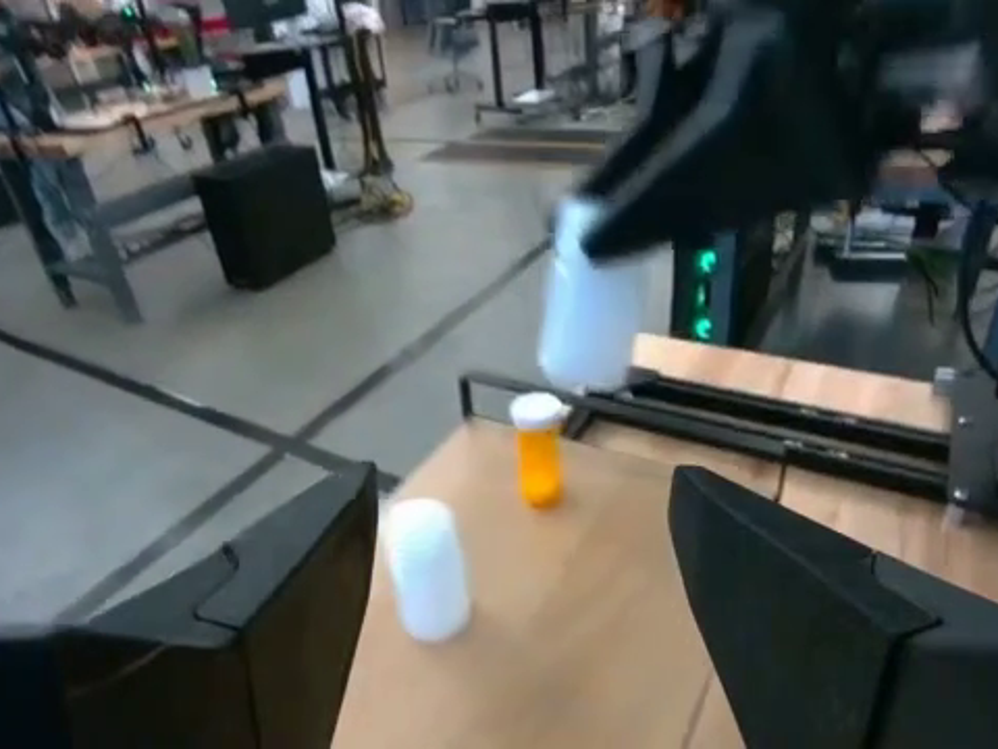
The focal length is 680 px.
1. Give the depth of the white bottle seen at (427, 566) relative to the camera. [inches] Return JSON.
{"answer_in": 11.4}
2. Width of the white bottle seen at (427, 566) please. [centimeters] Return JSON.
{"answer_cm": 3.3}
